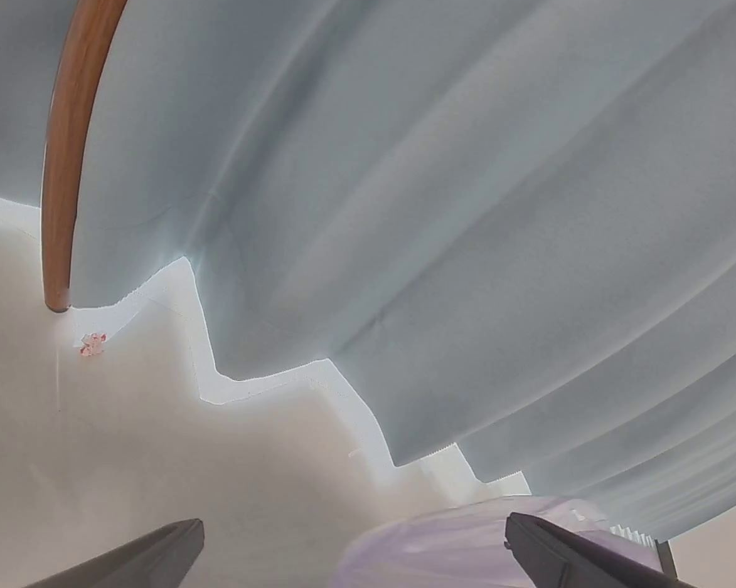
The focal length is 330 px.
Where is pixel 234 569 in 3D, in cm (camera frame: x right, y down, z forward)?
(-10.5, 21.2, 18.3)

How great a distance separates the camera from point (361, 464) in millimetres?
346

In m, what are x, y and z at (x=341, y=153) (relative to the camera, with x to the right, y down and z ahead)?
(-0.015, -0.084, 0.191)

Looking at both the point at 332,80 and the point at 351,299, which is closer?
the point at 332,80

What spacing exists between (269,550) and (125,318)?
0.258 metres

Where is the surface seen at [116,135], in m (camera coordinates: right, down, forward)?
(-0.140, -0.099, 0.152)

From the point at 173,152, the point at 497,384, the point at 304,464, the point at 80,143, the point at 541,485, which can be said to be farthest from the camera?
the point at 541,485

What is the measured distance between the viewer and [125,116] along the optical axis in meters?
0.147

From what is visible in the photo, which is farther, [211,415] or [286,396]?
[286,396]

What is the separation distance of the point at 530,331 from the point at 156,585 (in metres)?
0.264

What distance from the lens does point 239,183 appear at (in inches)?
10.67

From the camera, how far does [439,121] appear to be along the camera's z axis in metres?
0.153

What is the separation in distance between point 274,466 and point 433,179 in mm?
277

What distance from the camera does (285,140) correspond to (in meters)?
0.230

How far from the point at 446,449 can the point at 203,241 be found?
15.77 inches

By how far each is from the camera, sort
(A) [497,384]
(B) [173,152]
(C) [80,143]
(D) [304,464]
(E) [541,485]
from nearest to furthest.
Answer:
1. (C) [80,143]
2. (B) [173,152]
3. (A) [497,384]
4. (D) [304,464]
5. (E) [541,485]

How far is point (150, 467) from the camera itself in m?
0.198

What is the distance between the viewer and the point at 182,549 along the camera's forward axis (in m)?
0.062

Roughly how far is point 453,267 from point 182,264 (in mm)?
289

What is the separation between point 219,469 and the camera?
23.6 cm

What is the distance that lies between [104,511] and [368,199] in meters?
0.276

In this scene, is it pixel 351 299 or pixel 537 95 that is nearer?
pixel 537 95

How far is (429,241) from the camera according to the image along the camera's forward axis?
0.259 metres
